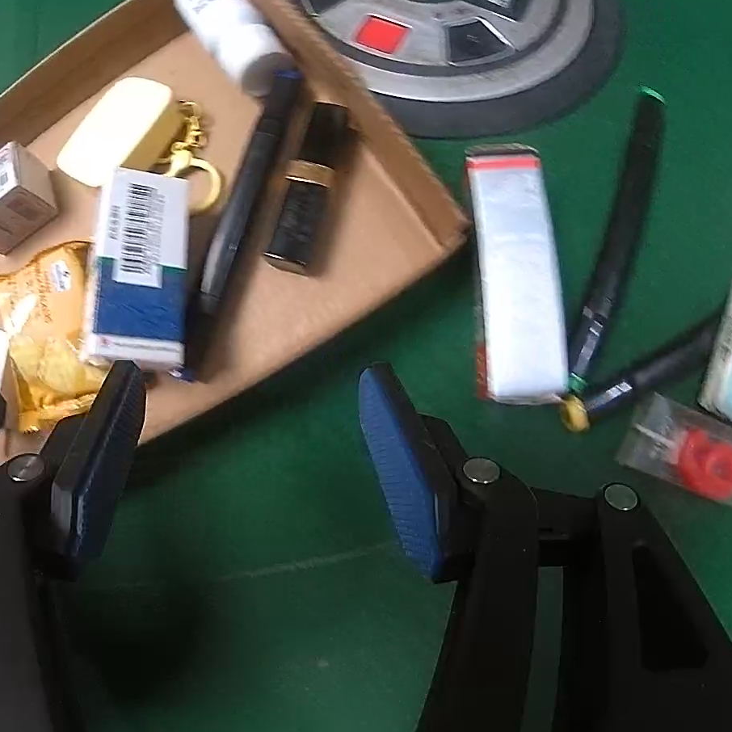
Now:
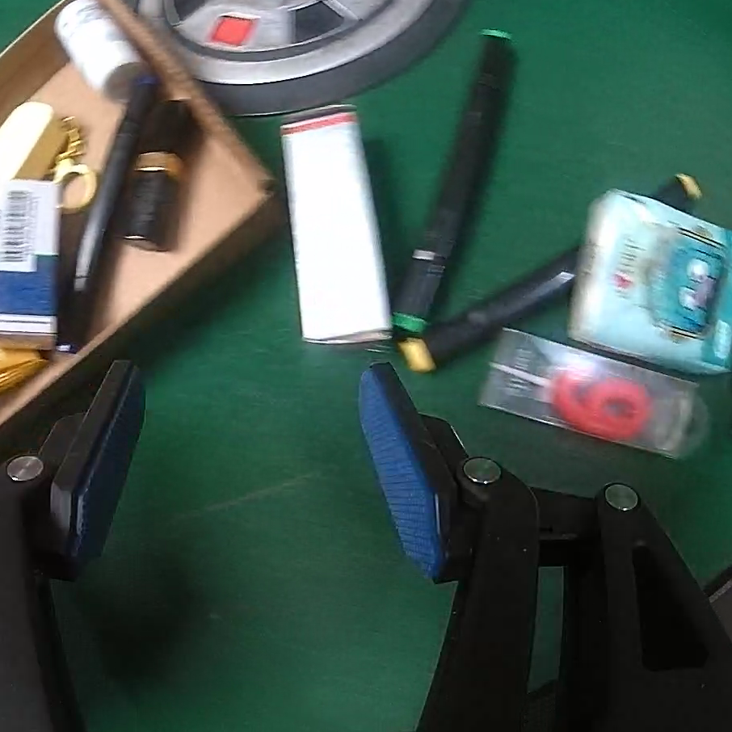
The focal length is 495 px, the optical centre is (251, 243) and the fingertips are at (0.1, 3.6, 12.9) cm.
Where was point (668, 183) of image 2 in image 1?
out of view
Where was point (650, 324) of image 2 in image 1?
out of view
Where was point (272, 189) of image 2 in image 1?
[468, 230]
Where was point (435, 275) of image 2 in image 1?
[595, 336]
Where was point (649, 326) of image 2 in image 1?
out of view
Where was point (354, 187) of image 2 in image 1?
[540, 237]
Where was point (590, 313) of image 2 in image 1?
[723, 385]
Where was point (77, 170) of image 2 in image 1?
[199, 164]
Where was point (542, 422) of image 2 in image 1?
[663, 481]
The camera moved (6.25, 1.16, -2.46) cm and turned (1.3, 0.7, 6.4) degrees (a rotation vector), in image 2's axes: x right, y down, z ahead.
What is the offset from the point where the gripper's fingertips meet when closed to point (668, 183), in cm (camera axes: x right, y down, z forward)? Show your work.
Same point in image 1: out of view, so can't triangulate
Depth by eye ≈ 15.3 cm
Right of the camera ≈ 17.6 cm
Down from the camera ≈ -2.5 cm
Offset = (right, down, depth) - fingertips = (17.6, -2.5, 15.3) - (0.1, 3.6, 12.9) = (17.5, -6.1, 2.4) cm
Is that point where the fingertips would close? no
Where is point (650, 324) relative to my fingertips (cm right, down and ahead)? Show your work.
Same point in image 1: out of view, so can't triangulate
Depth by eye ≈ 13.2 cm
Right of the camera ≈ 14.2 cm
Down from the camera ≈ 2.9 cm
Offset = (right, down, depth) - fingertips = (14.2, 2.9, 13.2) - (0.1, 3.6, 12.9) = (14.1, -0.7, 0.3) cm
Is that point where the fingertips would close? no
